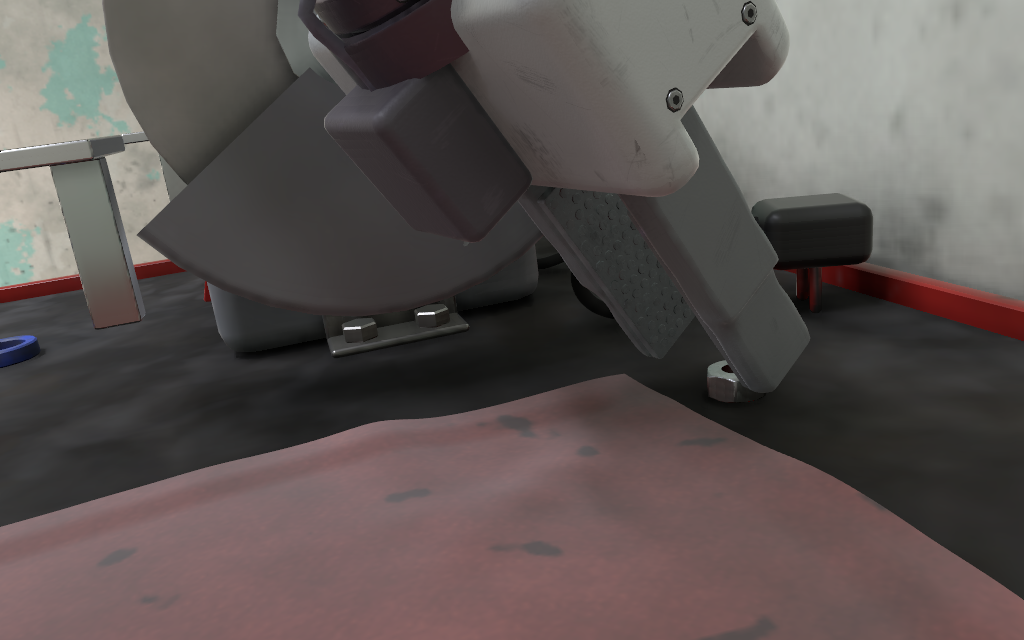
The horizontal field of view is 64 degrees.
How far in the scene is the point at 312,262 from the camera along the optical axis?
0.269m

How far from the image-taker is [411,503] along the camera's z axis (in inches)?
8.10

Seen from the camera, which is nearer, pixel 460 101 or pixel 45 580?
pixel 460 101

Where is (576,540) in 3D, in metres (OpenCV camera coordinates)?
(0.014, 0.048, 0.181)

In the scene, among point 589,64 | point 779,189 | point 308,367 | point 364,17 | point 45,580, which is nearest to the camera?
point 589,64

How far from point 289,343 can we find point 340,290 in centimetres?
10.6

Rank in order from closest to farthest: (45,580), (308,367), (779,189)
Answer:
(45,580) → (308,367) → (779,189)

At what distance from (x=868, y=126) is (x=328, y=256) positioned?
0.730ft

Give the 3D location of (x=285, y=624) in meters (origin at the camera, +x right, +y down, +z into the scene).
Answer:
(-0.045, 0.061, 0.165)

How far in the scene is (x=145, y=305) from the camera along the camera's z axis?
1.646 ft

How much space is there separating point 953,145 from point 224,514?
0.271 m

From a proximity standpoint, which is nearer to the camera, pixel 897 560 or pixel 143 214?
pixel 897 560

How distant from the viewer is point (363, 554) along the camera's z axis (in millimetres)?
186

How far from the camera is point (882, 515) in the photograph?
171mm

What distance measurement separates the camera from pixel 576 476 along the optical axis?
0.683 feet

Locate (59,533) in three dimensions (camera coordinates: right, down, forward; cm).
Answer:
(-11.7, 5.5, 21.4)

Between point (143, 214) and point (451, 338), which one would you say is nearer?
point (451, 338)

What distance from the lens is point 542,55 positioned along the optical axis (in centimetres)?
14.2

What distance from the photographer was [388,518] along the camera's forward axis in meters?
0.200

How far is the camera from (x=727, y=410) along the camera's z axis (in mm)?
246

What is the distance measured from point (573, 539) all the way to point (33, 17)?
6.016 feet

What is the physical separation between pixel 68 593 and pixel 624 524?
0.414 feet

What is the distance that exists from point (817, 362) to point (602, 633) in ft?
0.512
